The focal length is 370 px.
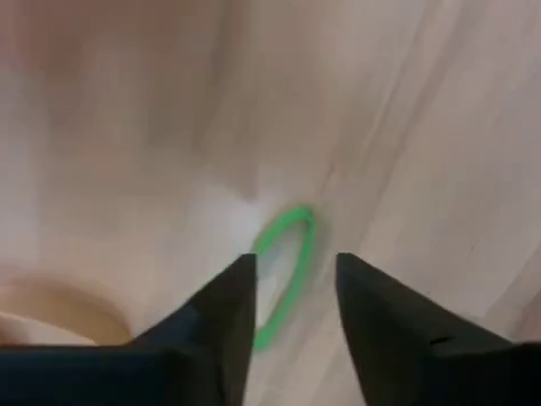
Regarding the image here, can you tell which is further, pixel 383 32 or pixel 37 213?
pixel 37 213

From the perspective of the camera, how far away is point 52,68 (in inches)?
4.35

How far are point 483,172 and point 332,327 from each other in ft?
0.274

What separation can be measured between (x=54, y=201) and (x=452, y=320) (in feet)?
0.418

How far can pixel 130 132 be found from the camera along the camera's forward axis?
11.9 centimetres

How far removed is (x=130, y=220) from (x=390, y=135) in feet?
0.311

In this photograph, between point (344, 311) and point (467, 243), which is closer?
point (344, 311)

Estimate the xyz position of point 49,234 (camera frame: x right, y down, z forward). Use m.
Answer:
(-0.081, 0.012, 0.135)

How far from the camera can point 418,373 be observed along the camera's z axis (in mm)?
61

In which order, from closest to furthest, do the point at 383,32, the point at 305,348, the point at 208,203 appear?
the point at 383,32, the point at 208,203, the point at 305,348

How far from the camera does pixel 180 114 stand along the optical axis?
0.385 feet

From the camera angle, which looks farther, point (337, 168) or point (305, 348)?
point (305, 348)

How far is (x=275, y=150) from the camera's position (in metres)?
0.123

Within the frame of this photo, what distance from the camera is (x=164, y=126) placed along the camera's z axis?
0.119m

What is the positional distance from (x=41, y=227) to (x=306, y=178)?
9.7 centimetres

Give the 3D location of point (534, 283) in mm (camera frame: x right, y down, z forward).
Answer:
(106, 33, 149)

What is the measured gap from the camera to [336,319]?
0.155 meters

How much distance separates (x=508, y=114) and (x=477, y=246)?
0.050 m

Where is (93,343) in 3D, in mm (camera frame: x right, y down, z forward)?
(-72, 57, 149)

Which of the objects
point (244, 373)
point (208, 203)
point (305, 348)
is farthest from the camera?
point (305, 348)

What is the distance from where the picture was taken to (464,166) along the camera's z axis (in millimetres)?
127

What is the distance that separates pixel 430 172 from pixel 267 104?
0.197 feet

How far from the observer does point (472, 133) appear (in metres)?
0.122
